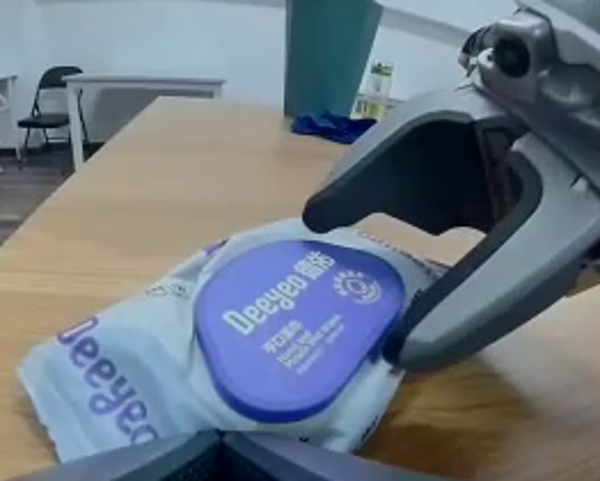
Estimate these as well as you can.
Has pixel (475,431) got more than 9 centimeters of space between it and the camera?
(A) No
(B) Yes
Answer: (B) Yes
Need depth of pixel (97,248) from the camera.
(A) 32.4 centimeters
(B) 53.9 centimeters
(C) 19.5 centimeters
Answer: (C) 19.5 centimeters
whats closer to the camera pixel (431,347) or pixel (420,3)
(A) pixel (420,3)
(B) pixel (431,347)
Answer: (B) pixel (431,347)
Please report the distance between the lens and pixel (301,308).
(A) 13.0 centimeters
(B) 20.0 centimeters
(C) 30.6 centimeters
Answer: (A) 13.0 centimeters
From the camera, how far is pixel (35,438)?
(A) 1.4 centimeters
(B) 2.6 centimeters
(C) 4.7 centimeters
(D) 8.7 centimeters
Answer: (D) 8.7 centimeters
